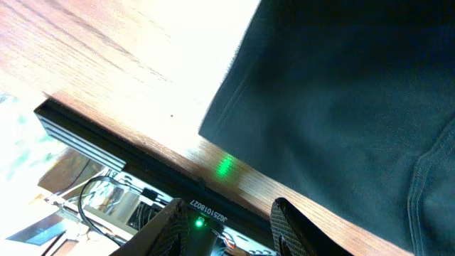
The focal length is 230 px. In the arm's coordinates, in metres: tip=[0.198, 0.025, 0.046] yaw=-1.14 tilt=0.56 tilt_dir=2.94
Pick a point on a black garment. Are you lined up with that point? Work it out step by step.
Black garment: pixel (330, 113)
Going straight down, the gripper lands at: (265, 110)
Gap right in the image: about 0.032 m
Gap up in the image: about 0.010 m
Image right, in the arm's axes = (cos(yaw), sin(yaw)) = (cos(-1.14), sin(-1.14)) = (0.418, -0.909)
Image up, in the arm's axes = (-sin(yaw), cos(yaw)) = (0.909, 0.418)
Move = gap right * image right + gap up * image up = 0.032 * (0.418, -0.909) + 0.010 * (0.909, 0.418) = (0.022, -0.025) m
New position = tip + move = (0.198, 0.025) + (0.022, -0.025) = (0.220, 0.000) m
Distance to move = sqrt(0.022^2 + (-0.025)^2) = 0.033 m
Lined up (within 0.02 m)? 0.033 >= 0.02, so no
